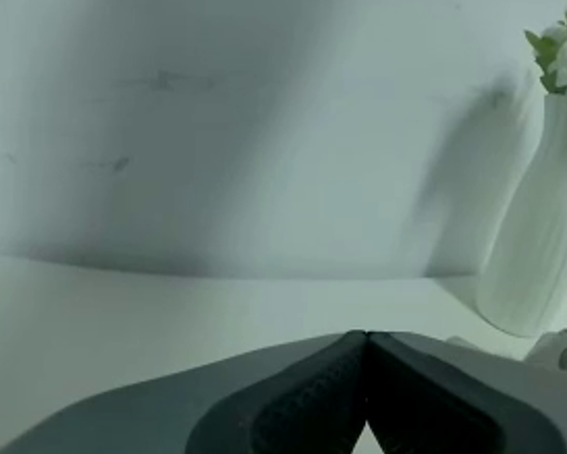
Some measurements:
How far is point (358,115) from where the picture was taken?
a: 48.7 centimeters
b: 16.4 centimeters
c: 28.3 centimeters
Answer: c
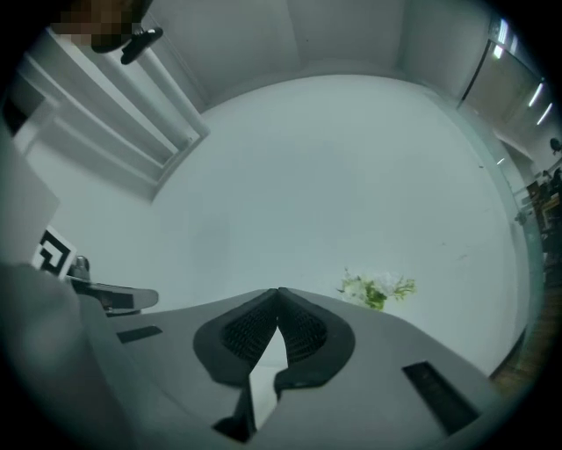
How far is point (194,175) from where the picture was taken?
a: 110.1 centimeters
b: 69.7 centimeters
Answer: b
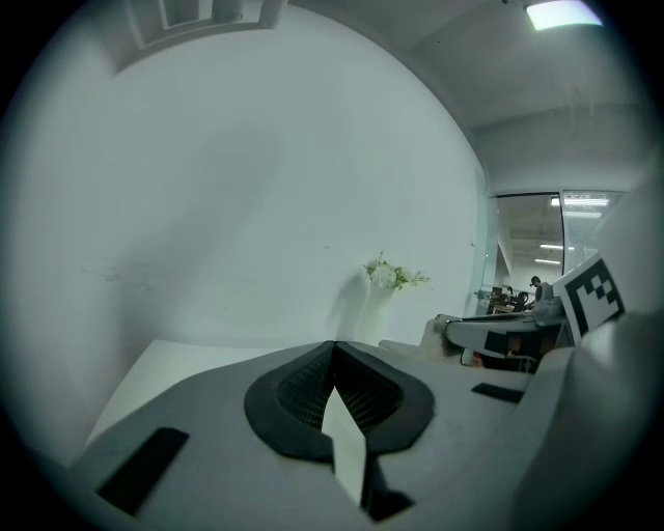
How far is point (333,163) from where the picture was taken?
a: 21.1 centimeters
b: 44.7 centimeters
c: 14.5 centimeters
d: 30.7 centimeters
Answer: b
